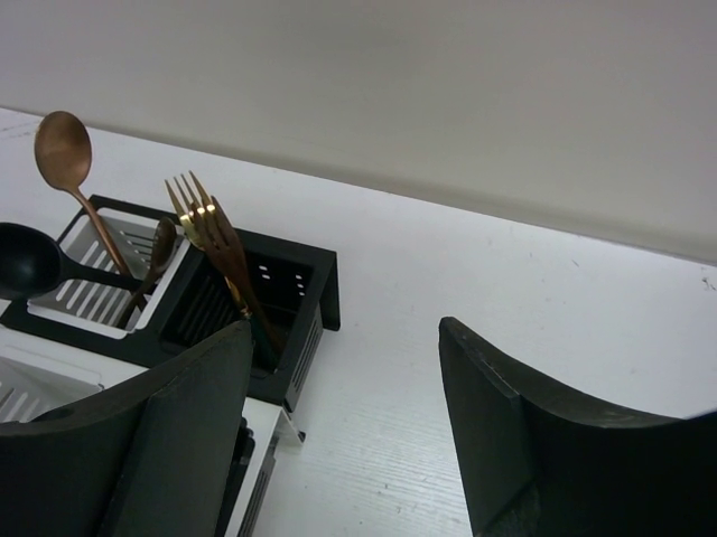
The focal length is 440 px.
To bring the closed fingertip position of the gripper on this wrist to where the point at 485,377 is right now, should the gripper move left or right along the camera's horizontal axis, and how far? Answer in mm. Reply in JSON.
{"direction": "right", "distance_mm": 31}

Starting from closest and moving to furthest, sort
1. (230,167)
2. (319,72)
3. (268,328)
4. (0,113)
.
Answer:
(268,328), (319,72), (230,167), (0,113)

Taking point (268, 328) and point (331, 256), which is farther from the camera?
point (268, 328)

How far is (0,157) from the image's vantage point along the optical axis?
512mm

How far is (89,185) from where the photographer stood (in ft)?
1.612

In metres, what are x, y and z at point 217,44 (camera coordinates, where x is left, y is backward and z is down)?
(0.128, -0.394, -0.205)

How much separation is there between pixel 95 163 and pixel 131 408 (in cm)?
52.8

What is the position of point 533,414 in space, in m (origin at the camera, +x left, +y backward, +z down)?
(-0.027, -0.070, 0.023)

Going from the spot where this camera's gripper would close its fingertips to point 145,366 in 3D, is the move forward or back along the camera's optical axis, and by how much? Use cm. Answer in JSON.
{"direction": "forward", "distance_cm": 10.9}

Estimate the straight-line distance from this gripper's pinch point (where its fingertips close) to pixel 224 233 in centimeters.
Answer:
16.8

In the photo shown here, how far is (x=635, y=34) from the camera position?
0.304m

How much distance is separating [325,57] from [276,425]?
11.92 inches

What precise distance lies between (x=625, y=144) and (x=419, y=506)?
0.347m

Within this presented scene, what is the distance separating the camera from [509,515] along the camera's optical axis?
0.261ft

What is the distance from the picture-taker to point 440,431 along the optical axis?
1.201ft

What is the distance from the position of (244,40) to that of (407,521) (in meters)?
0.418

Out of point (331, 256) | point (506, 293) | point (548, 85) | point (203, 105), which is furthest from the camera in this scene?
point (203, 105)

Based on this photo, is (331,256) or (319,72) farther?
(319,72)

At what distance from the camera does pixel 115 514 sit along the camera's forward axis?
2.65 inches

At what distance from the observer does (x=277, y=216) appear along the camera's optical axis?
47.3 centimetres

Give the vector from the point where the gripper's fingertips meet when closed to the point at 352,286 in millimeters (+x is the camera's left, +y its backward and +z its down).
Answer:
(3, -284, -4)

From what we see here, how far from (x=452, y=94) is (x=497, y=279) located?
0.592ft

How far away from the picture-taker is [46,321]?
0.269m

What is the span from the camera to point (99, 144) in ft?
1.713

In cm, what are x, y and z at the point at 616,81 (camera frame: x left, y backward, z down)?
(-19.5, -33.4, -14.6)

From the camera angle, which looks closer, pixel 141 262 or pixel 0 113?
pixel 141 262

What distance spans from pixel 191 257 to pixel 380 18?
0.755 ft
